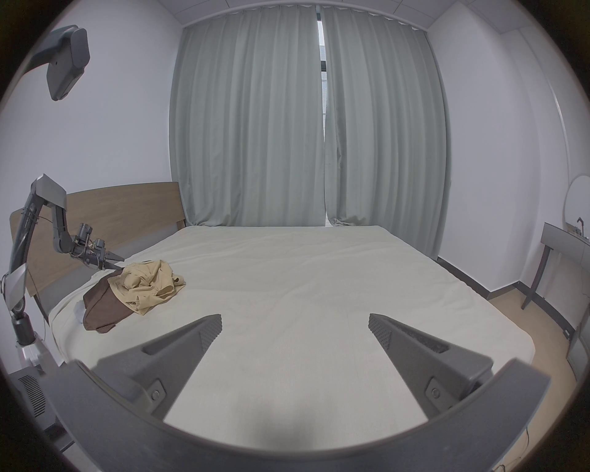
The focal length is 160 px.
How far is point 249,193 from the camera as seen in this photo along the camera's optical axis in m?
1.404

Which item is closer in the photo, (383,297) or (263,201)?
(383,297)

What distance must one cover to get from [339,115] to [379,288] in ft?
4.469

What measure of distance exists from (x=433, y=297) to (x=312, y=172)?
1.220 meters

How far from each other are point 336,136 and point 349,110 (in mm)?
266

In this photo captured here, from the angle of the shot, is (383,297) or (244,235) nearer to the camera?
(383,297)

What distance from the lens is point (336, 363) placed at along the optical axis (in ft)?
0.957

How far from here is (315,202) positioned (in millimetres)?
1411

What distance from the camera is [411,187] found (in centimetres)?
126.6

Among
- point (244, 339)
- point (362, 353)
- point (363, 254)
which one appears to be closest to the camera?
point (362, 353)

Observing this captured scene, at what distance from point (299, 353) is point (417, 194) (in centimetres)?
164.7

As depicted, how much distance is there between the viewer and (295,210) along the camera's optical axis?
1452mm

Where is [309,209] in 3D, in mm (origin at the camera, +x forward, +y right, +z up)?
(1441, 140, 249)

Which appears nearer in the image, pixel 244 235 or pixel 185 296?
pixel 185 296

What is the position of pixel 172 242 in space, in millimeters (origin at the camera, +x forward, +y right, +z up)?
(1033, -930, -45)

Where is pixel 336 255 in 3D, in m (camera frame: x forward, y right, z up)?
(0.843, 0.225, -0.101)

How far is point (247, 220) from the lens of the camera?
58.46 inches

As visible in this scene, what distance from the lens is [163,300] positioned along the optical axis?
17.91 inches

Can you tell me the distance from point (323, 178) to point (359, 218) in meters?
0.496

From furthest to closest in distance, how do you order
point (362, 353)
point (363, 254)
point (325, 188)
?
point (325, 188), point (363, 254), point (362, 353)

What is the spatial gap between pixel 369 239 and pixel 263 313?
917 mm

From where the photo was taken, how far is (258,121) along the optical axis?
1.190 meters

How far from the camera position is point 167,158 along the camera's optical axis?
4.035 ft
